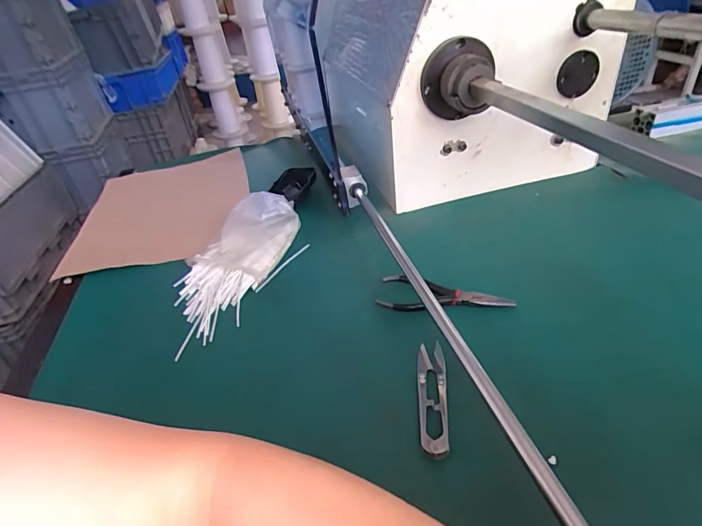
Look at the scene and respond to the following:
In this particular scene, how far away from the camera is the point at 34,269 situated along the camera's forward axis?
1.40 m

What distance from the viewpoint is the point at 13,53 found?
1351mm

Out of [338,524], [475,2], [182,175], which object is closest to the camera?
[338,524]

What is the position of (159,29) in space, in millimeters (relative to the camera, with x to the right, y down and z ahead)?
(-977, -1192, 2104)

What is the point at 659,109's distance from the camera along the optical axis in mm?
664

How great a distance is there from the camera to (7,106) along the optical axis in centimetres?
143.5

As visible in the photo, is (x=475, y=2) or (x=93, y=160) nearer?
(x=475, y=2)

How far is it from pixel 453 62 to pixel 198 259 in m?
0.37

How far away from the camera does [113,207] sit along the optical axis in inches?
28.55

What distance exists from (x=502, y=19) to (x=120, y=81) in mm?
1893

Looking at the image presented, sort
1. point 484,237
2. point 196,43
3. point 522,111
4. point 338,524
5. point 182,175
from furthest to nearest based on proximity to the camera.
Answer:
point 196,43 > point 182,175 > point 484,237 > point 522,111 > point 338,524

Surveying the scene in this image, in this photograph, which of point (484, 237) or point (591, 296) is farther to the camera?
point (484, 237)

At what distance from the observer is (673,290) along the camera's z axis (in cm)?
41.9

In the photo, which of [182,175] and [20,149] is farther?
[20,149]

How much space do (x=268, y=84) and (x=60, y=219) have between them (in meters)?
1.38

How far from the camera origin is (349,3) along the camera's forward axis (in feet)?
2.23

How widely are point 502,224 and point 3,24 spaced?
1654mm

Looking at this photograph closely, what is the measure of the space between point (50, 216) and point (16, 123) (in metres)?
0.34

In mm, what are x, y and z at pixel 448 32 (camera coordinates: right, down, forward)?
(106, -251, 449)

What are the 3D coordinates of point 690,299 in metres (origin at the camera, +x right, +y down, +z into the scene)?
(0.330, 0.036, 0.402)

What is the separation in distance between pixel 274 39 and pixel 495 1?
2017mm

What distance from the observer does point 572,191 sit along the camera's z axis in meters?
0.57

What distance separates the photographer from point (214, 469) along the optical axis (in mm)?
199
